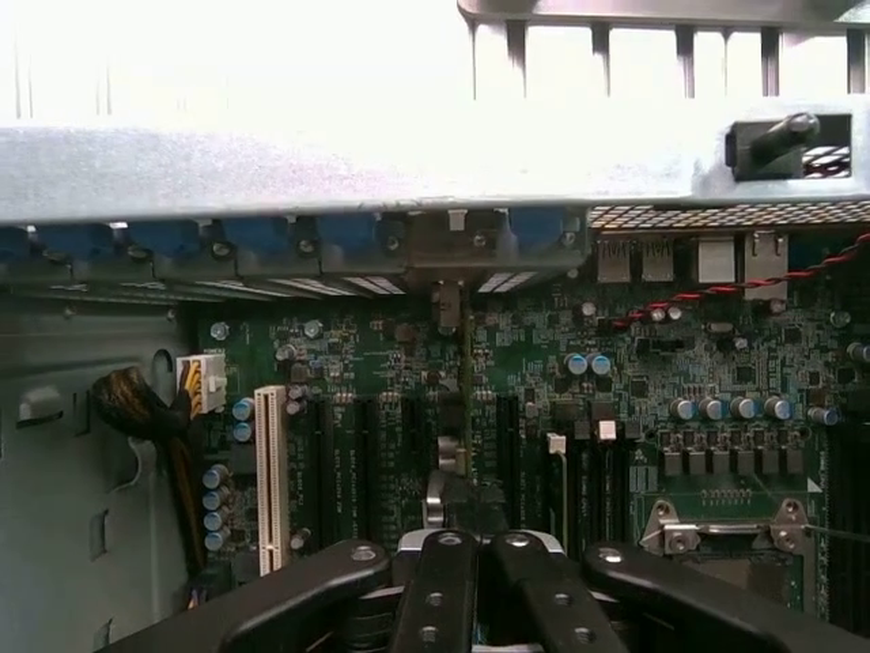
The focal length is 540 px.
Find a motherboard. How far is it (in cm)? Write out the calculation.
Position in the image: (666, 427)
Endpoints: (228, 398), (827, 434)
Size in pixels = sqrt((827 - 228)^2 + (434 - 398)^2) = 600 px
True size: about 26.5 cm
Distance = focal length * true size / size in pixels = 540 * 26.5 / 600 = 23.9 cm
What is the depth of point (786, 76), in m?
0.246
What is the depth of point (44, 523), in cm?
15.6
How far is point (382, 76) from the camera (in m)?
0.248
